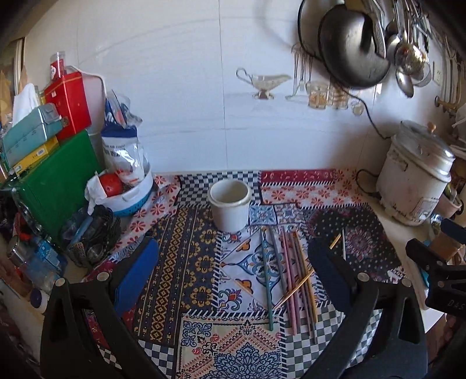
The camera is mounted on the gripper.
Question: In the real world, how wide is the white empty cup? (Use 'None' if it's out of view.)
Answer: 8.6 centimeters.

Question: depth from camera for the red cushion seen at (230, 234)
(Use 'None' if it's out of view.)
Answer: None

